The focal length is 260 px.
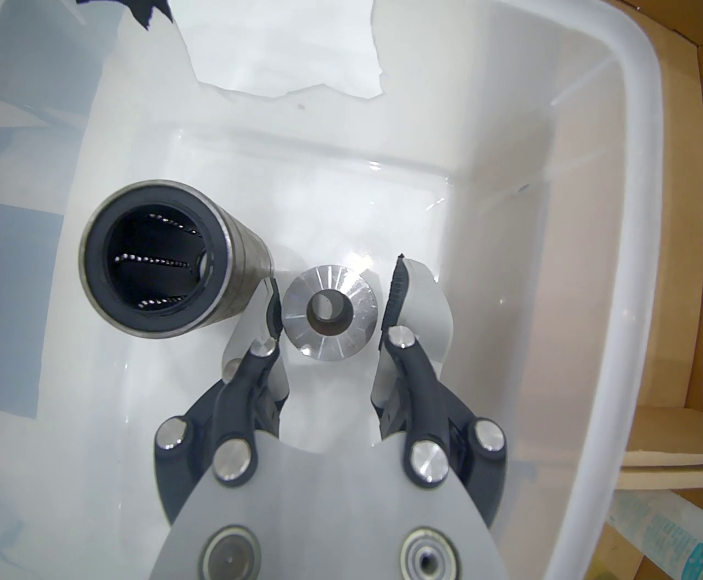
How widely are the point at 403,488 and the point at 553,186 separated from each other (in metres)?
0.106

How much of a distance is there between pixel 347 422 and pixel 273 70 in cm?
22.1

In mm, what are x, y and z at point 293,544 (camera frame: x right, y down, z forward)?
(-9, 49, 45)

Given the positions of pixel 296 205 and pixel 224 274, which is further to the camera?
pixel 296 205

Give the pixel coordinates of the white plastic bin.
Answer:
[631,230]

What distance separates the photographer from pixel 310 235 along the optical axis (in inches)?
6.13

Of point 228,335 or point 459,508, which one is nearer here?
point 459,508

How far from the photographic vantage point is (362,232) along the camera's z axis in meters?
0.157

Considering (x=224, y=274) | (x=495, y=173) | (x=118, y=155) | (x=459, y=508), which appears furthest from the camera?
(x=118, y=155)

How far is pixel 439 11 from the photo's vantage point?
2.75 inches

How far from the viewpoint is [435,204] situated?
0.518 feet

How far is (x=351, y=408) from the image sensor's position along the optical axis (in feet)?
0.511

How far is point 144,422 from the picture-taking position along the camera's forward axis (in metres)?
0.150

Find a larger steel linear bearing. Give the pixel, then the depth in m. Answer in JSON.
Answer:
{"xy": [163, 265], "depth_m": 0.110}

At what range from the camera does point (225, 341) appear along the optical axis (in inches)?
6.00

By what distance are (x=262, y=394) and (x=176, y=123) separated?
0.162 m

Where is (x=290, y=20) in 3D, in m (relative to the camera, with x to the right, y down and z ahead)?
(-0.033, -0.166, 0.158)

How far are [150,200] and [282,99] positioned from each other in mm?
77

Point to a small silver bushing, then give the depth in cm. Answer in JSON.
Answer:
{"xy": [352, 308], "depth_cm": 10.3}

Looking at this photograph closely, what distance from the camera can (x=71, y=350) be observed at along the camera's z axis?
0.145 m
